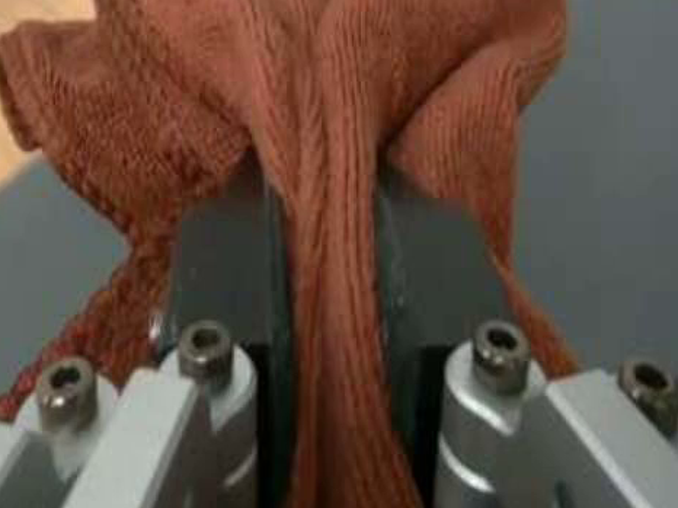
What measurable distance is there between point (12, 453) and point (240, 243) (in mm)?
42

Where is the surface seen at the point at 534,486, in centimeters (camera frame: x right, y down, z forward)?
(2.1, 1.9, 8.3)

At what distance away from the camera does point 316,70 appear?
0.130 m

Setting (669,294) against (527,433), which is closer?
(527,433)

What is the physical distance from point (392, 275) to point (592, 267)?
160 millimetres

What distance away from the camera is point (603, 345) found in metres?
0.230

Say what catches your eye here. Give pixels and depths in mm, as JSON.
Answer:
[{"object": "towel", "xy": [310, 77], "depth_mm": 129}]

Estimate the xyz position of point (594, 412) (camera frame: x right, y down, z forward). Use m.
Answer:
(0.025, 0.012, 0.077)

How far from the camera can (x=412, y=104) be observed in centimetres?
13.9

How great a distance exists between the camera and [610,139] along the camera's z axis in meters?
0.279

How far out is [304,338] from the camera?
0.108 m

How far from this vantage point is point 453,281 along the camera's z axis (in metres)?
0.101

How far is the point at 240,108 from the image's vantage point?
0.132 metres

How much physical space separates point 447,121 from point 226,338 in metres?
0.068

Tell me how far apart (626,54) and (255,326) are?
10.20 inches

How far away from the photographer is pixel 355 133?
0.122 m

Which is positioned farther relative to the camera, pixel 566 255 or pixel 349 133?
pixel 566 255
